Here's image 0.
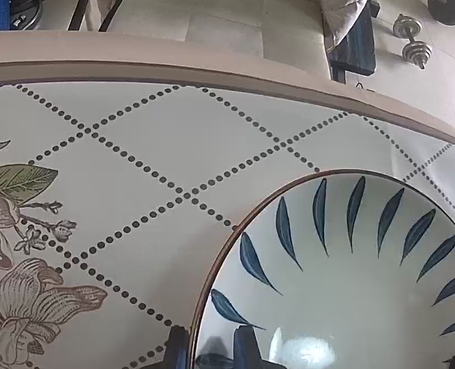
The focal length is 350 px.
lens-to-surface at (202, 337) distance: 113mm.
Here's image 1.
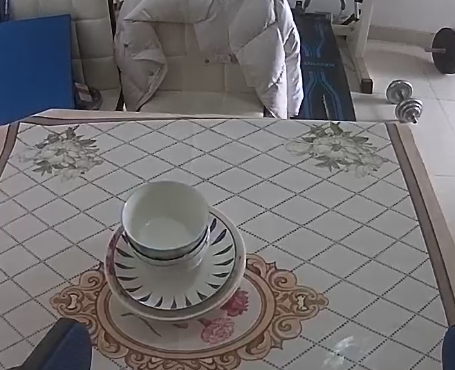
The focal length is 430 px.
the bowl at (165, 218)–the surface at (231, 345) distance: 197mm.
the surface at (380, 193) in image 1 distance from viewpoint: 729mm.
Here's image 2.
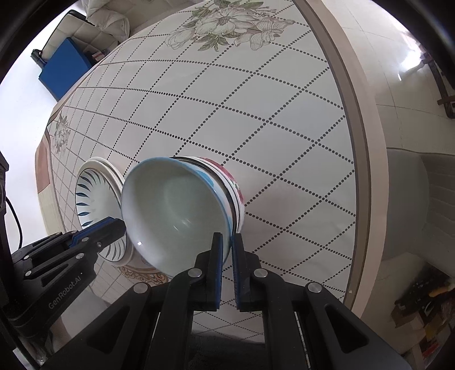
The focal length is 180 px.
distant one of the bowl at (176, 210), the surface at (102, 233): The bowl at (176, 210).
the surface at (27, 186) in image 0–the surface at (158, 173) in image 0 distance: 68mm.
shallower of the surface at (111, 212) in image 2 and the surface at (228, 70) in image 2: The surface at (228, 70) in image 2.
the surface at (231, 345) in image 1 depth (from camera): 554mm.
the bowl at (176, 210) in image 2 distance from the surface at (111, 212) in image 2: 183mm.
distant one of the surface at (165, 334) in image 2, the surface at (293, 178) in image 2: The surface at (293, 178) in image 2.
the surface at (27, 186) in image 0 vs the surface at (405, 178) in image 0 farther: The surface at (405, 178) in image 0.
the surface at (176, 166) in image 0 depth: 174mm.
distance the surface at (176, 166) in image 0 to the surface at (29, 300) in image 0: 99mm.
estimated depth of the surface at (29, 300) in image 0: 137mm.
